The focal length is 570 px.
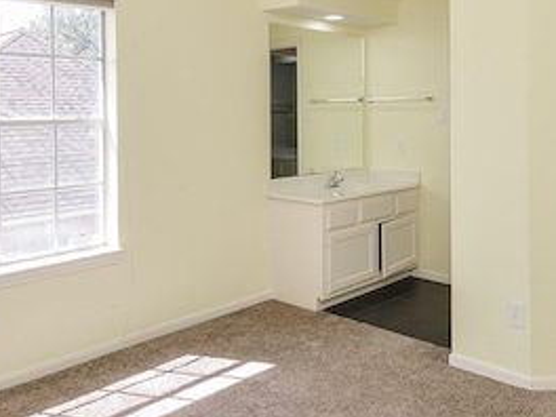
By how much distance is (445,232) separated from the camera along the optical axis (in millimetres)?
4525

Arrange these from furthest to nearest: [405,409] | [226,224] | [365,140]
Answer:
[365,140] → [226,224] → [405,409]

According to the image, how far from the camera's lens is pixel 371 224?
4285mm

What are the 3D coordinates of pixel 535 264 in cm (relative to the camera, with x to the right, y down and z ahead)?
(129, 27, 275)

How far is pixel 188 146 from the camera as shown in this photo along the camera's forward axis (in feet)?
12.3

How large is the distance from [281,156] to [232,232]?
0.74 m

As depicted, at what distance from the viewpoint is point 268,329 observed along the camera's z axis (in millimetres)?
3743

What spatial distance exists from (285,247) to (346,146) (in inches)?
43.1

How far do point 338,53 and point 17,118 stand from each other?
2.55m

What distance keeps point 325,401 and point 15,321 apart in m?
1.62

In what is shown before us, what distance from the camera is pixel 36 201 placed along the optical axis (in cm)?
328

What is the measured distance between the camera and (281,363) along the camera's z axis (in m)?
3.24

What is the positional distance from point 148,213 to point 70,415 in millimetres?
1173

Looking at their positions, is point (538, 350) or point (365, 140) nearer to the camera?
point (538, 350)

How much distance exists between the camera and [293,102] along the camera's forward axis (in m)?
4.43

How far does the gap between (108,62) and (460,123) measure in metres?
2.05

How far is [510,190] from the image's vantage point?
2.76 meters

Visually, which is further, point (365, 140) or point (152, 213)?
point (365, 140)

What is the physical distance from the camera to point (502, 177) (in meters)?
2.78

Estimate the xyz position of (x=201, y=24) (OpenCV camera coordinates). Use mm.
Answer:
(-491, -1228, 3679)

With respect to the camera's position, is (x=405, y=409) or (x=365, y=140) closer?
(x=405, y=409)

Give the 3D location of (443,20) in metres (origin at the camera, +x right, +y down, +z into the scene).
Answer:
(1.32, -1.50, 4.21)

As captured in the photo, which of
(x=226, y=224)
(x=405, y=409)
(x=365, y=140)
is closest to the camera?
(x=405, y=409)
